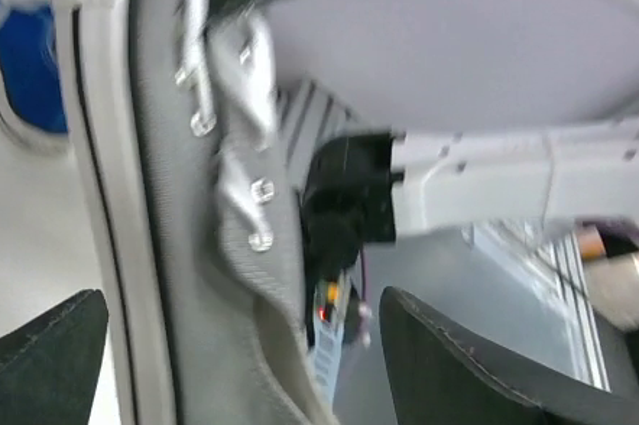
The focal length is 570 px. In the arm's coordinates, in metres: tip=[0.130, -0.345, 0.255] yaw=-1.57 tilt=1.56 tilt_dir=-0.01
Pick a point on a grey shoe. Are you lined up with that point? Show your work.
Grey shoe: pixel (166, 96)
Spot straight below the gripper: (151, 377)
Gap right in the image ≈ -0.032 m (as if seen from straight overhead; perspective puts the point's pixel right of the landing spot)
Gap up in the image ≈ 0.054 m
Image right, in the arm's axes = (cos(yaw), sin(yaw)) = (cos(-1.57), sin(-1.57)) = (0.001, -1.000)
Image up, in the arm's axes = (-sin(yaw), cos(yaw)) = (1.000, 0.001)
Move = gap right × image right + gap up × image up = -0.032 × (0.001, -1.000) + 0.054 × (1.000, 0.001) = (0.054, 0.032) m
New position = tip + move = (0.130, -0.345) + (0.054, 0.032) = (0.184, -0.313) m
Length of the move = √(0.054² + 0.032²) = 0.063 m
Lined up (within 0.02 m)? 0.063 ≥ 0.02, so no
